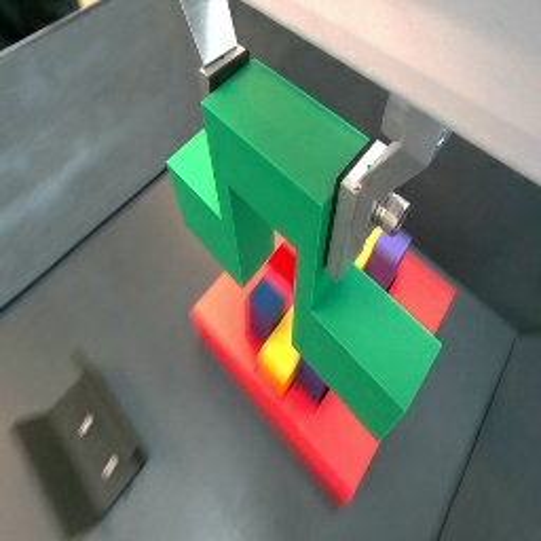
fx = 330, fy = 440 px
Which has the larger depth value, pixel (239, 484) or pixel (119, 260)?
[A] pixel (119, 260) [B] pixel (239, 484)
A
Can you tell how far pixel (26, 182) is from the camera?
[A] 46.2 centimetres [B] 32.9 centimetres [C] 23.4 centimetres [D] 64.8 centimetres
A
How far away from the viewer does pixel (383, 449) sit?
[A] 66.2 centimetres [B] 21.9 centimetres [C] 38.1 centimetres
C
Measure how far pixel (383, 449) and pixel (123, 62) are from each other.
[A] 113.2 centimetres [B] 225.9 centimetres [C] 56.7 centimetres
C
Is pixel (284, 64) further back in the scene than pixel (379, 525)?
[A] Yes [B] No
A
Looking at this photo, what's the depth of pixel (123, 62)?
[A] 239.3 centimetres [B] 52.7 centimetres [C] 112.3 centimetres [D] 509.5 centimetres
B
